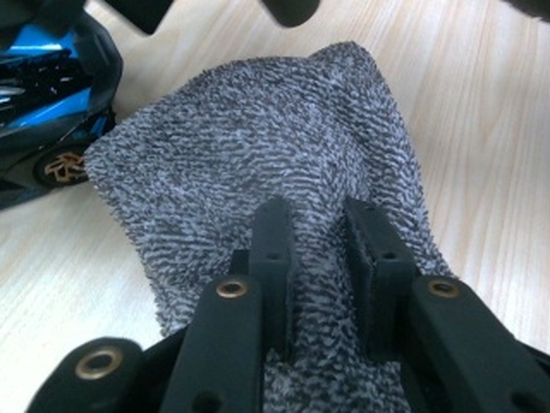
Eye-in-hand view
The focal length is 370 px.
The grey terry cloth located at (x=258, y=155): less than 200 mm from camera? Yes
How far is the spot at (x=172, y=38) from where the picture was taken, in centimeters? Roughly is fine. The depth is 20 cm.
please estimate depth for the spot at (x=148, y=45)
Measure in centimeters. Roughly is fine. The spot at (x=148, y=45) sits about 19 cm away.
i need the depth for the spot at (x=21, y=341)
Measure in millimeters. I'd say 119 mm.
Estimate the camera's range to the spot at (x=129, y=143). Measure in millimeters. Roughly 113 mm from the viewpoint.
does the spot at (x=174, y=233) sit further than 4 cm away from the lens Yes
